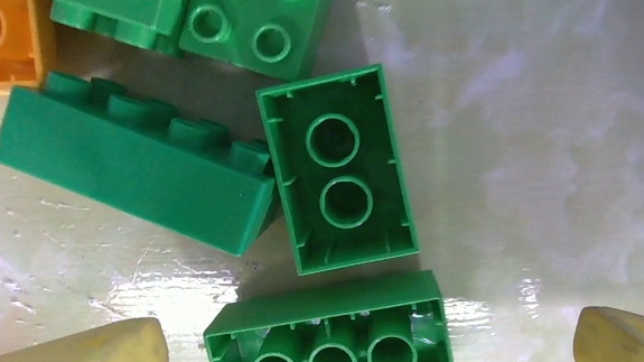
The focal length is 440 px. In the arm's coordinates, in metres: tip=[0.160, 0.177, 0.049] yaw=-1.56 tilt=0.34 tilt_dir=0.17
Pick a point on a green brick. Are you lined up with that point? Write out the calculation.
Green brick: pixel (327, 123)
Going straight down, the gripper lands at: (374, 291)
Gap right in the picture ≈ -0.011 m
Gap up in the picture ≈ 0.045 m
Picture right, in the arm's axes = (cos(yaw), sin(yaw)) = (cos(-1.56), sin(-1.56)) = (0.011, -1.000)
Picture up, in the arm's axes = (-sin(yaw), cos(yaw)) = (1.000, 0.011)
Move = gap right · picture right + gap up · picture up = -0.011 · (0.011, -1.000) + 0.045 · (1.000, 0.011) = (0.045, 0.011) m
Target = tip + move = (0.160, 0.177) + (0.045, 0.011) = (0.205, 0.188) m
Length of the move = √(0.045² + 0.011²) = 0.046 m
Lined up (within 0.02 m)? 0.046 ≥ 0.02, so no
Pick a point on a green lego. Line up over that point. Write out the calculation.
Green lego: pixel (120, 150)
Going straight down, the gripper lands at: (374, 291)
Gap right in the picture ≈ -0.057 m
Gap up in the picture ≈ 0.041 m
Picture right, in the arm's axes = (cos(yaw), sin(yaw)) = (cos(-1.56), sin(-1.56)) = (0.011, -1.000)
Picture up, in the arm's axes = (-sin(yaw), cos(yaw)) = (1.000, 0.011)
Move = gap right · picture right + gap up · picture up = -0.057 · (0.011, -1.000) + 0.041 · (1.000, 0.011) = (0.040, 0.057) m
Target = tip + move = (0.160, 0.177) + (0.040, 0.057) = (0.200, 0.234) m
Length of the move = √(0.040² + 0.057²) = 0.070 m
Lined up before moving (within 0.02 m)? 0.070 ≥ 0.02, so no
